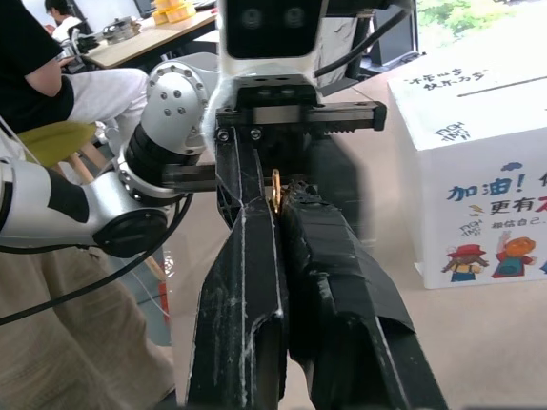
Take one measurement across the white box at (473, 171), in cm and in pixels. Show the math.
Actual size: about 18.3 cm
Endpoints: (467, 66), (480, 283)
Size in the image = sqrt((480 - 467)^2 + (283 - 66)^2) = 217 px
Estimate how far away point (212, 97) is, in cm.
18.9
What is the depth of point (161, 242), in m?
0.350
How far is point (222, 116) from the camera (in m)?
0.167
